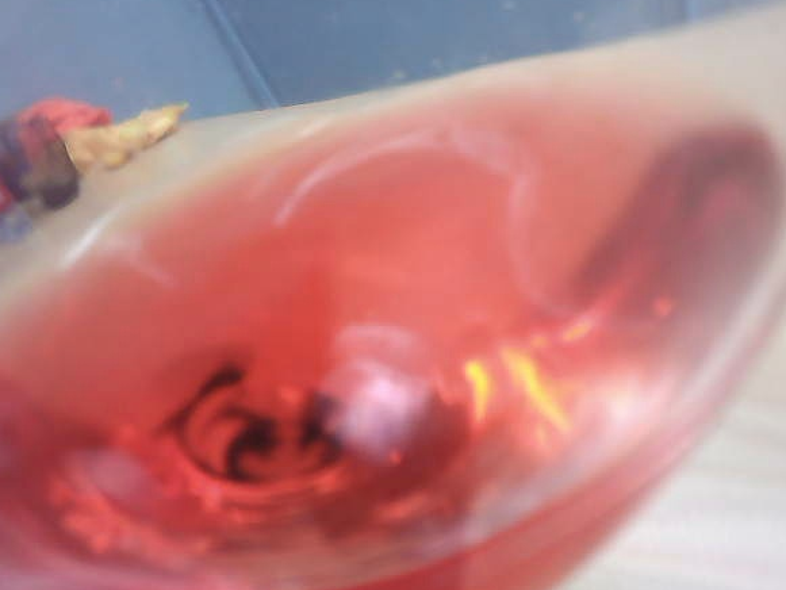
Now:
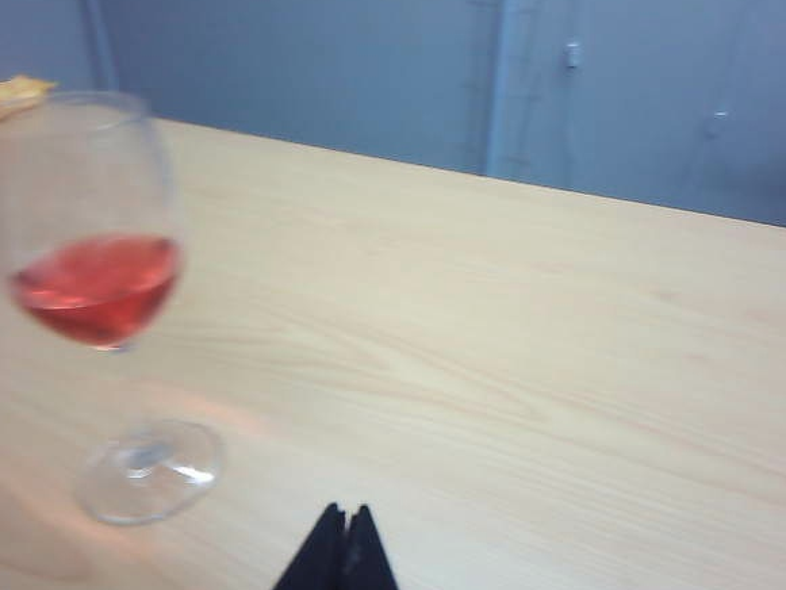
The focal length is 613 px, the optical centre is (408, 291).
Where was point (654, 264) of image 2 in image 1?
out of view
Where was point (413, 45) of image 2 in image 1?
out of view
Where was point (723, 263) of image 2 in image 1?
out of view
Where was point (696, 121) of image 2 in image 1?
out of view
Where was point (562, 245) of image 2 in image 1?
out of view
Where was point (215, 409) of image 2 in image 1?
out of view
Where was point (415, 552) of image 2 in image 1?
out of view
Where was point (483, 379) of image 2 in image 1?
out of view
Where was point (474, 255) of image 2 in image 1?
out of view
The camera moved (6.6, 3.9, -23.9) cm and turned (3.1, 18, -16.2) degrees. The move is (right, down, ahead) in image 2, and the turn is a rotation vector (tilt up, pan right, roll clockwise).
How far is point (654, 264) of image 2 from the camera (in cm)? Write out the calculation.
Match in image 1: out of view, so can't triangulate
Depth ~ 54.8 cm
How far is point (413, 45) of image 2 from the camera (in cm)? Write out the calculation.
Match in image 1: out of view, so can't triangulate
Depth ~ 181.3 cm
